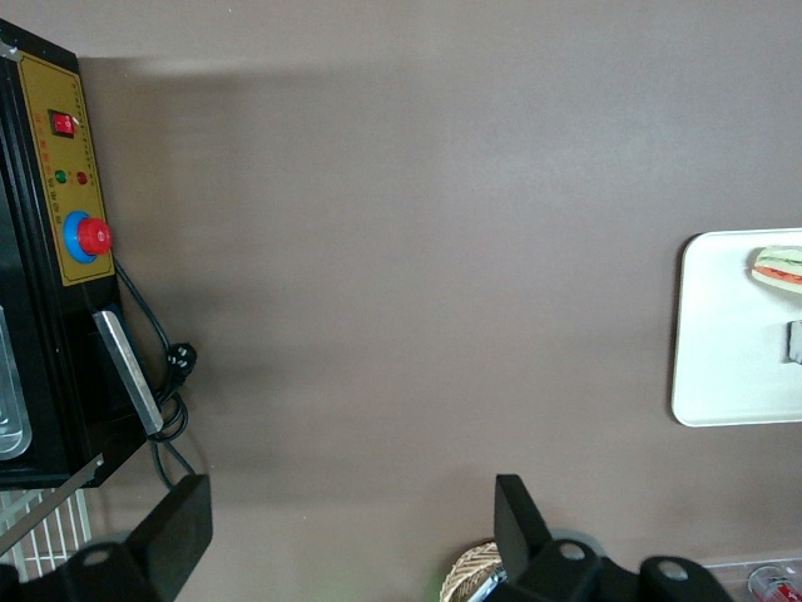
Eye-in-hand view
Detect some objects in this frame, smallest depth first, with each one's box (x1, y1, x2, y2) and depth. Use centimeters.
- black control box: [0, 20, 145, 489]; 47.9 cm
- black power cord: [114, 260, 197, 489]; 59.3 cm
- white wire rack: [0, 457, 103, 582]; 62.7 cm
- white tray: [672, 228, 802, 426]; 63.8 cm
- wicker basket: [440, 542, 504, 602]; 65.0 cm

